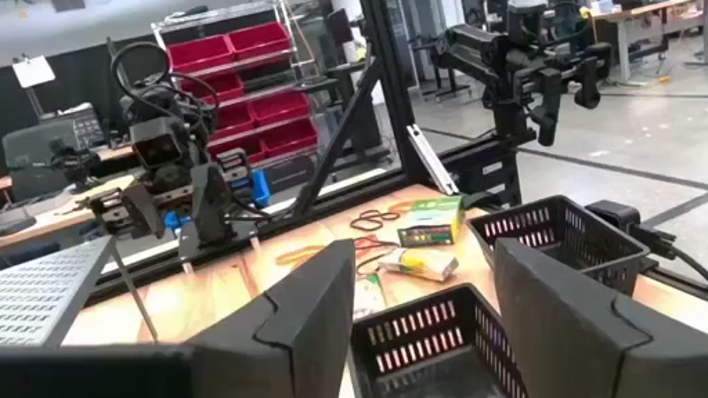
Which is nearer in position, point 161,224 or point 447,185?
point 161,224

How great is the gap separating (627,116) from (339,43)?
2.715 meters

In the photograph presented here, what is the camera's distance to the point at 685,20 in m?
4.722

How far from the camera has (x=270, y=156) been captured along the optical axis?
4.357m

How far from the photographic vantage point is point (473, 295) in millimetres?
353

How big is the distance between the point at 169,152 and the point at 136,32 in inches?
172.82

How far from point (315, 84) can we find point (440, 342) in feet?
12.393

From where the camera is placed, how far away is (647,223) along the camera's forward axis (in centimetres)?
209.4

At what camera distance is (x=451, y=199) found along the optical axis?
0.630 m

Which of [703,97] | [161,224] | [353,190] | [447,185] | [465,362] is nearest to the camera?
[465,362]

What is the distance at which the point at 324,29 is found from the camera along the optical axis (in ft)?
14.558

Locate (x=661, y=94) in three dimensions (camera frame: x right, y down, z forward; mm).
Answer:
(2920, -989, 3985)

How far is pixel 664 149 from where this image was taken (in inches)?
112.01

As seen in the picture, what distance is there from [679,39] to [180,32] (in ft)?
19.043

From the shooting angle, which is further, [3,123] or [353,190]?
[3,123]

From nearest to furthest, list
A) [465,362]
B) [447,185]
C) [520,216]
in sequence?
1. [465,362]
2. [520,216]
3. [447,185]

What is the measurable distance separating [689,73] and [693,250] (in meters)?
3.758

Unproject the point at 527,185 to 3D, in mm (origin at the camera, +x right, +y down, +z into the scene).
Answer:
(1164, -88, 2920)

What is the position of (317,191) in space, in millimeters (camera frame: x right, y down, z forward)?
(-62, -14, 785)

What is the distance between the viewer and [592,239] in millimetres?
418

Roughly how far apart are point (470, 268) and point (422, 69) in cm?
541.7

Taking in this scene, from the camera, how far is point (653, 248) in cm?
38.6

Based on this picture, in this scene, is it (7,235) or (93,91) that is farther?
(93,91)
